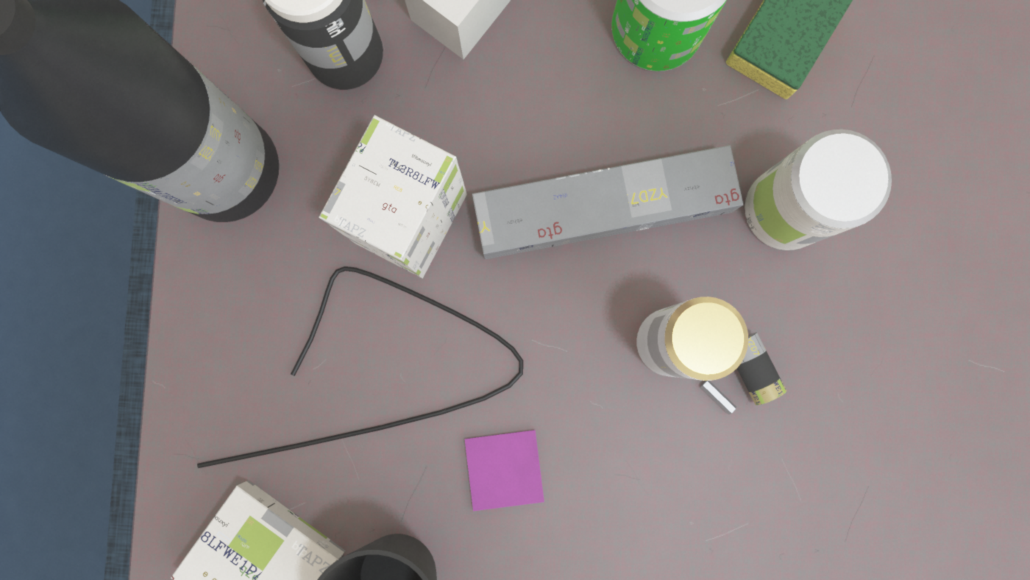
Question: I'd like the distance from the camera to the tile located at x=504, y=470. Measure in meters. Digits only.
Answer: 0.657

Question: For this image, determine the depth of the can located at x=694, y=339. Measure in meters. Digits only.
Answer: 0.536

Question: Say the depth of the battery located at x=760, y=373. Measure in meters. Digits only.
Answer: 0.642

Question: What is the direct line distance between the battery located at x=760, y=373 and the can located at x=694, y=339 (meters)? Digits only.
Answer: 0.132

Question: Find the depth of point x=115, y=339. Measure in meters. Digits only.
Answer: 1.287

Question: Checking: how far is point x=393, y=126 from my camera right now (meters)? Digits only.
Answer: 0.552

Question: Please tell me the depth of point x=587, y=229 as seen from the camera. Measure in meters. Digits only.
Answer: 0.640

